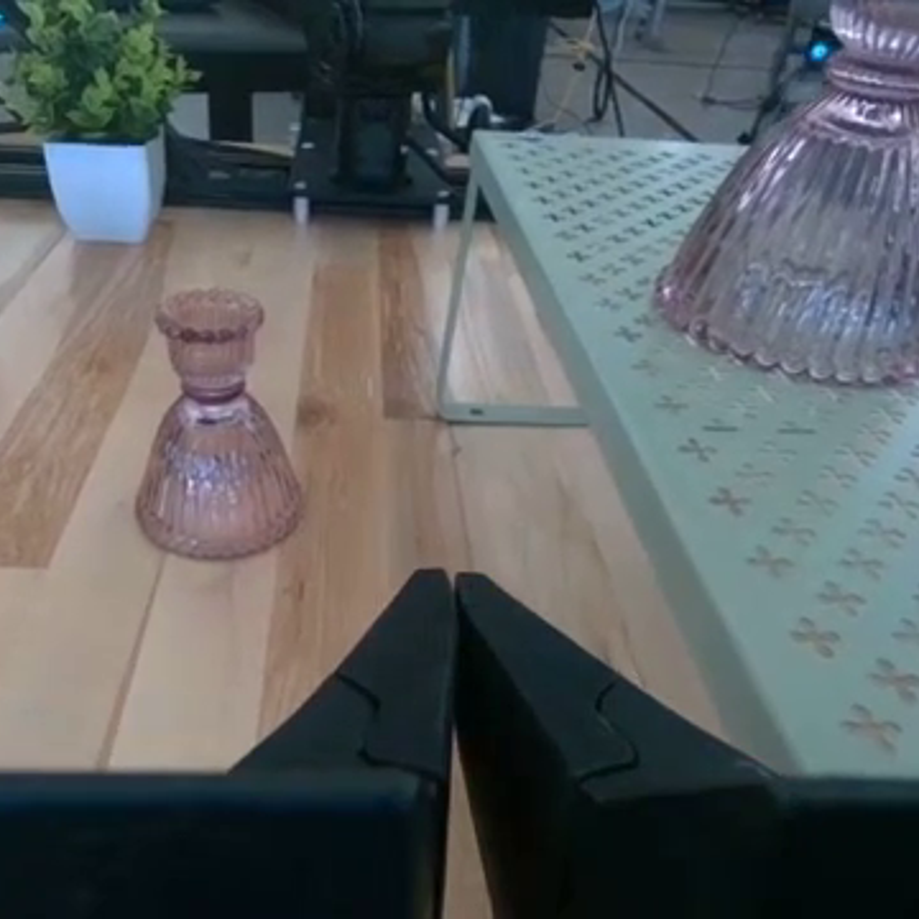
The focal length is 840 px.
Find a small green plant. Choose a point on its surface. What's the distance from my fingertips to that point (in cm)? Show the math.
Where the fingertips would meet: pixel (454, 607), depth ≈ 10.9 cm
Small green plant: pixel (98, 85), depth ≈ 50.1 cm
Forward = object depth - fingertip depth = 50.1 - 10.9 = 39.2 cm
Right of the fingertips ≈ -17.7 cm
Down from the fingertips ≈ -24.8 cm
Distance = sqrt(forward^2 + right^2 + down^2) = sqrt(39.2^2 + (-17.7)^2 + (-24.8)^2) = 49.6 cm
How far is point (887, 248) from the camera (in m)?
0.181
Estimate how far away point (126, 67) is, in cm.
49.9
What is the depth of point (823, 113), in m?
0.183
